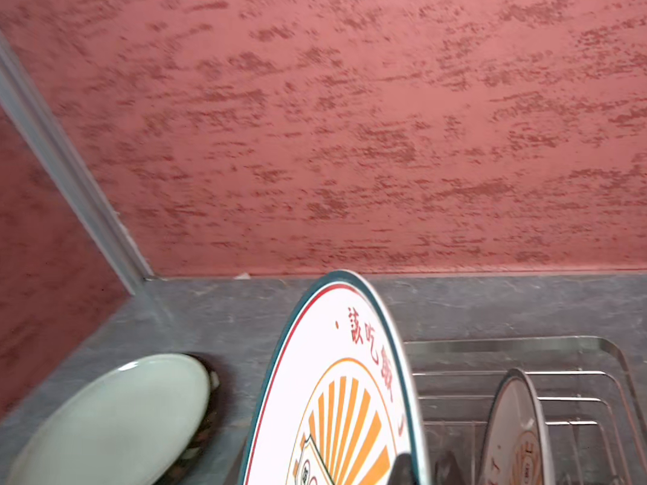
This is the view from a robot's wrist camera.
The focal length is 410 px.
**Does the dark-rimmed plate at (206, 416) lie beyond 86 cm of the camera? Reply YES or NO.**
NO

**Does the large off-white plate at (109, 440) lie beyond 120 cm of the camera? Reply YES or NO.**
NO

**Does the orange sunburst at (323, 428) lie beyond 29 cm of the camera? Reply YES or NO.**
NO

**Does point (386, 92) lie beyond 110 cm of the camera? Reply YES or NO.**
NO

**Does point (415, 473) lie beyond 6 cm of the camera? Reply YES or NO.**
YES

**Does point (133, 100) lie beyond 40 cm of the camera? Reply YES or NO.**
YES

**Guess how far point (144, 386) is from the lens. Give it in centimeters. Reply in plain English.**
From the lens, point (144, 386) is about 58.7 cm away.

